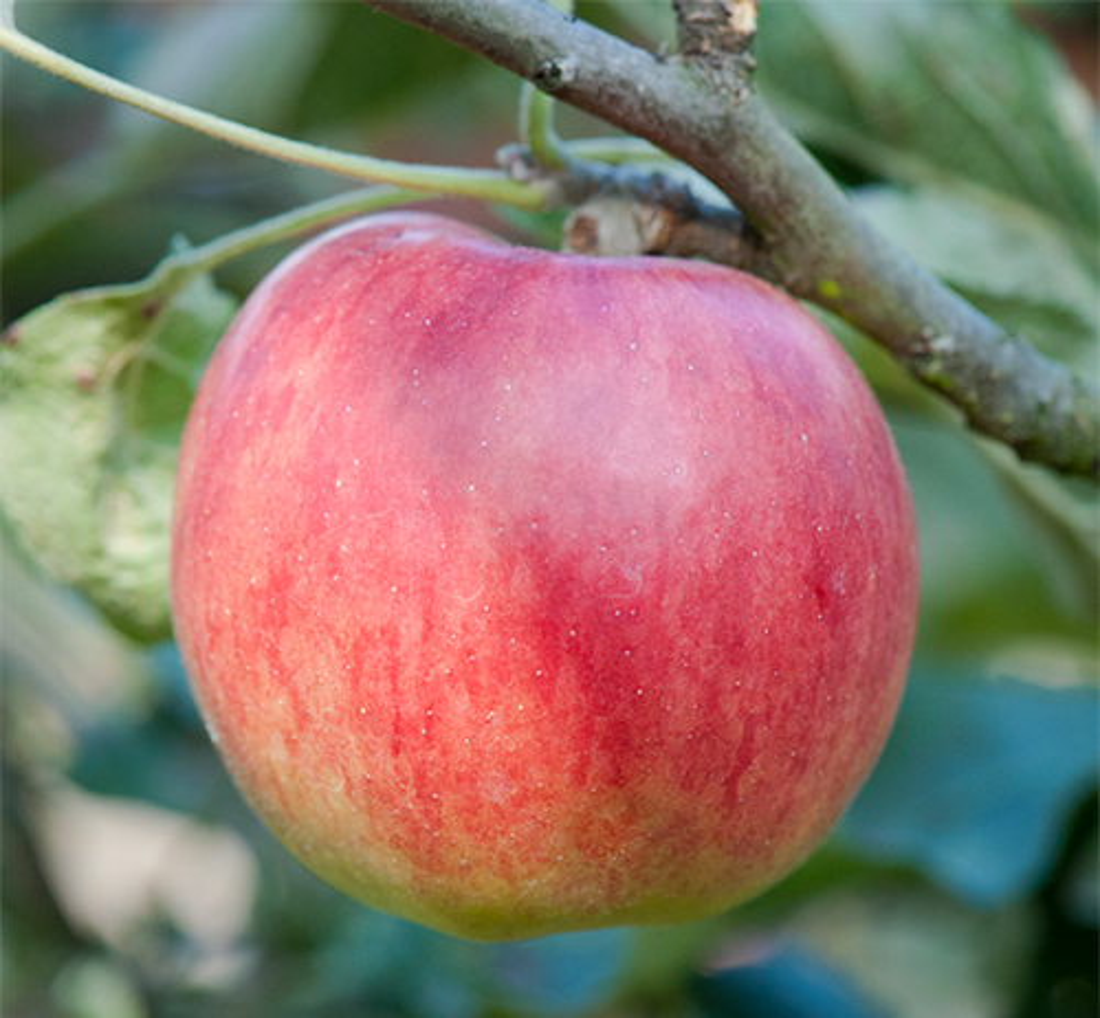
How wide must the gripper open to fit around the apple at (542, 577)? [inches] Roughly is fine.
3 inches
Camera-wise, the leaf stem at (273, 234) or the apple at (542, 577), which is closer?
the apple
